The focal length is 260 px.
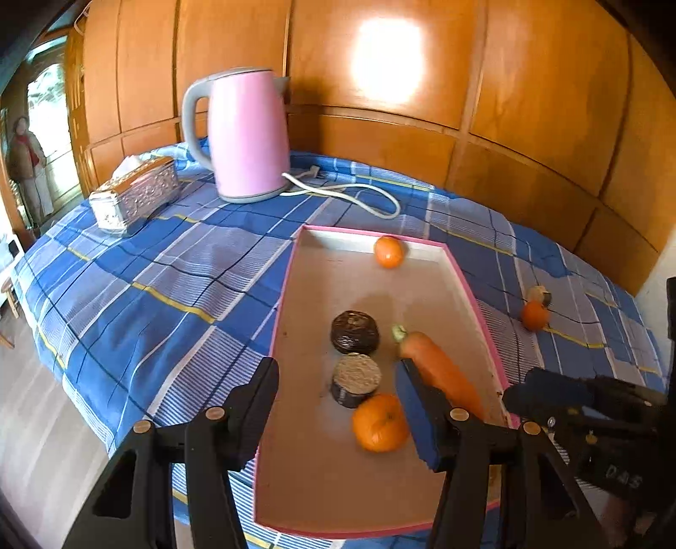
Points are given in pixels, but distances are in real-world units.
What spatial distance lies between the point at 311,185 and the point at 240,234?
0.214m

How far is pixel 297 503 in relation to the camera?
5.04 inches

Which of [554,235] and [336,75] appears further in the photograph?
[554,235]

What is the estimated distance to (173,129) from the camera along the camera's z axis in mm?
570

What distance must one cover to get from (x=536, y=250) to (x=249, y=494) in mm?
579

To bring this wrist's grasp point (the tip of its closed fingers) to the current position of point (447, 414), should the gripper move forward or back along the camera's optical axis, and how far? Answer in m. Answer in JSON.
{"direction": "back", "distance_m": 0.056}

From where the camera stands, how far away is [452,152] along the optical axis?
44.9cm

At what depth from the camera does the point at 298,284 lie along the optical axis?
0.880 feet

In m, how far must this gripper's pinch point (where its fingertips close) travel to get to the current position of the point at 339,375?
0.050

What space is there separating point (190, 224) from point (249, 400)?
391 millimetres

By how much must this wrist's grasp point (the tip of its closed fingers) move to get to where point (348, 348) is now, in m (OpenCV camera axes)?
(0.010, 0.009, 0.074)

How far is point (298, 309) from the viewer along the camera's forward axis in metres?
0.248

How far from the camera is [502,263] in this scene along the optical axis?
1.203 ft

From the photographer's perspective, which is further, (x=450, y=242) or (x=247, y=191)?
(x=247, y=191)

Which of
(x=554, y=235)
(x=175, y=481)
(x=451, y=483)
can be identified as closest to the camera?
(x=451, y=483)

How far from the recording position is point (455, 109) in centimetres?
38.1

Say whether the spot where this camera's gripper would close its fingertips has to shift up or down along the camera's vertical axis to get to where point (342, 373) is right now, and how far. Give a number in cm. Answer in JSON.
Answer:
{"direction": "down", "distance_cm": 2.1}

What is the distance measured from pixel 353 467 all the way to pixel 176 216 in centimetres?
46.5

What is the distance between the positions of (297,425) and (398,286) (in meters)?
0.187

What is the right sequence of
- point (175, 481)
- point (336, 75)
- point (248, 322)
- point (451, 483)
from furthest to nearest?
point (336, 75) → point (248, 322) → point (175, 481) → point (451, 483)

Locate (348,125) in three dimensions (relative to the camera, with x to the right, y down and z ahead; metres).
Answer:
(0.027, -0.363, 0.474)

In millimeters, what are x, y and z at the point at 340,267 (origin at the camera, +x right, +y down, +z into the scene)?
(5, -31, 304)

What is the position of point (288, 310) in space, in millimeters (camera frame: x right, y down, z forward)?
(-43, 15, 234)

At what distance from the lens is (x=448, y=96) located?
36.8 centimetres

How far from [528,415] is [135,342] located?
0.326 metres

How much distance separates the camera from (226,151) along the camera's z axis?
0.363m

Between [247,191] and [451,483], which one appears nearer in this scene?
[451,483]
